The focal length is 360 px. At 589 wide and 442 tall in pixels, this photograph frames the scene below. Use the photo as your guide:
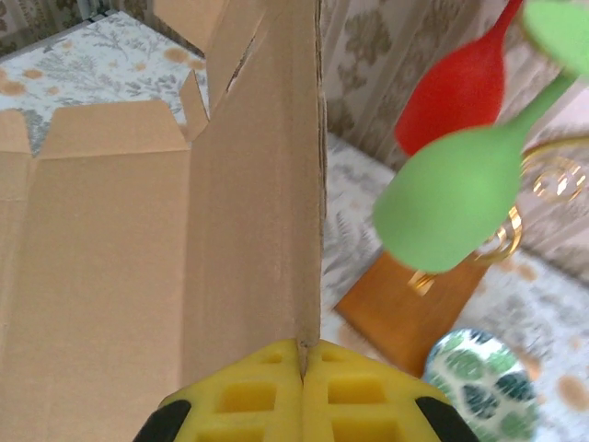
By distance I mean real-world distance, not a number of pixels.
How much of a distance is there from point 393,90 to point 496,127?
313 millimetres

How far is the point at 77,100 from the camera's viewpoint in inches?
20.09

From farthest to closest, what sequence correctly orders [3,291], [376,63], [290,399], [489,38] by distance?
[376,63] > [3,291] > [489,38] > [290,399]

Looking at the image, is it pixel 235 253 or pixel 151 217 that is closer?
pixel 235 253

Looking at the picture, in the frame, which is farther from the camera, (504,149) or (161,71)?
(161,71)

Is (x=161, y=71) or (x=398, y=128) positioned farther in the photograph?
(x=161, y=71)

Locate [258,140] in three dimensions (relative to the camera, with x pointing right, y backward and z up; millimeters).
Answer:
(-20, -185, 41)

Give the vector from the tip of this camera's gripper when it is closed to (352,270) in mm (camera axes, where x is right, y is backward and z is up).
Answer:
(69, -368, -28)

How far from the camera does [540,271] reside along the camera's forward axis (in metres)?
0.529

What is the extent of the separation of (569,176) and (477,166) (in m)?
0.333

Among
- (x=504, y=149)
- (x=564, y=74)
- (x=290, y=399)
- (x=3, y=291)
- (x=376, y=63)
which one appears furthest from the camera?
(x=376, y=63)

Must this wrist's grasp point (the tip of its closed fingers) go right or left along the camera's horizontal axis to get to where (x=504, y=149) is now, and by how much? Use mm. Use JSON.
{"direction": "right", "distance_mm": 119}

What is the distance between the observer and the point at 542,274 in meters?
0.527

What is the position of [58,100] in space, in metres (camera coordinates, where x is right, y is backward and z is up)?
(-0.338, -0.503, 0.169)

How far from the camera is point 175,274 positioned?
0.305 m

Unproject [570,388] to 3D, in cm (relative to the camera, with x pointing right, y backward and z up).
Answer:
(33.8, -44.0, -20.7)

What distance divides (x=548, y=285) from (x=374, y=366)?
0.570 m

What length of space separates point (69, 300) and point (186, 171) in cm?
14.8

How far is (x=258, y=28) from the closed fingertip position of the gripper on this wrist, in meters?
0.160

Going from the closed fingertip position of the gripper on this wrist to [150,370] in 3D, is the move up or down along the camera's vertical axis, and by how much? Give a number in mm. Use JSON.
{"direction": "down", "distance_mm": 84}

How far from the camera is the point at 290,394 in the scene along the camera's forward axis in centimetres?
6.5

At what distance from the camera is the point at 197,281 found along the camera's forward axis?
0.903 ft

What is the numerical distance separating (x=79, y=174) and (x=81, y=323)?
137 millimetres

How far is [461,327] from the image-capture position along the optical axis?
0.451m

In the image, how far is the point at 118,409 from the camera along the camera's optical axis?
27.6 centimetres

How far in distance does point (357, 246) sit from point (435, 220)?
24.7 cm

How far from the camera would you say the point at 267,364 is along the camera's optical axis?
77 mm
